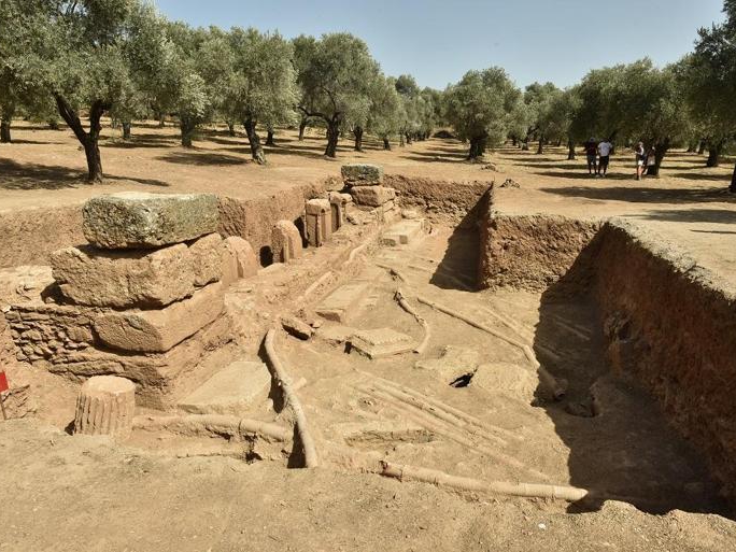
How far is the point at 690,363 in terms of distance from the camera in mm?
5060

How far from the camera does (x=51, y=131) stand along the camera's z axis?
2674 cm

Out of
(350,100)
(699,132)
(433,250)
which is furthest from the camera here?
(350,100)

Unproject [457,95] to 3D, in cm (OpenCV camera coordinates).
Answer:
(625, -1253, 3263)

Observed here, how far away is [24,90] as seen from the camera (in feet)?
38.9

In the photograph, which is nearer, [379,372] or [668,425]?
[668,425]

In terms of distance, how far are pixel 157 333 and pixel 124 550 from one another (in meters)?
2.58

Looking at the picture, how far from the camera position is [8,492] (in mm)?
3684

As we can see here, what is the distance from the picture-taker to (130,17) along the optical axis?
13202 mm

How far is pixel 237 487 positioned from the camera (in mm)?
3775

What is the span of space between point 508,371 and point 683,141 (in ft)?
75.0

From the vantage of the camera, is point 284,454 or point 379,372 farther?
point 379,372

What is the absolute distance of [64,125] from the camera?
30.3 meters

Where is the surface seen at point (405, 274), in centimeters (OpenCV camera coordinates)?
(88, -3, 1111)

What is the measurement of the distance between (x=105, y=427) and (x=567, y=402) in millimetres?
5622

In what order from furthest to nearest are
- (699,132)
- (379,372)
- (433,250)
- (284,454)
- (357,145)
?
(357,145), (699,132), (433,250), (379,372), (284,454)

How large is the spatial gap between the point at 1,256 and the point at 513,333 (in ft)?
29.2

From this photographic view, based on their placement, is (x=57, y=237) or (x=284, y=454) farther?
(x=57, y=237)

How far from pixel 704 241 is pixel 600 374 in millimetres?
3029

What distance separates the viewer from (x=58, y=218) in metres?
9.34

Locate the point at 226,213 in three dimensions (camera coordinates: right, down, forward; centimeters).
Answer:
(-340, -151, 1157)

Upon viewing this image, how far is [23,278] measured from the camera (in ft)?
21.8

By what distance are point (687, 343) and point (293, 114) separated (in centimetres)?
2101
